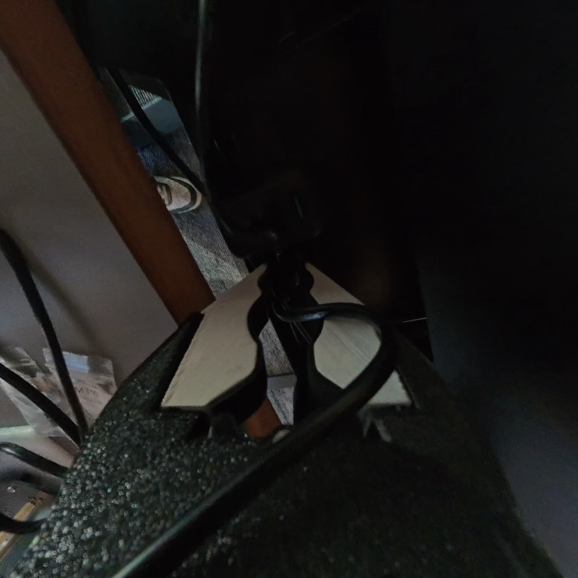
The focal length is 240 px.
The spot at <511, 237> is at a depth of 6.4 cm.
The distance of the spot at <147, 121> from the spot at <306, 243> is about 15.1 cm.
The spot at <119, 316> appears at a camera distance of 10.3 cm.
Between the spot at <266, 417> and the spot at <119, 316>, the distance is 9.0 cm.
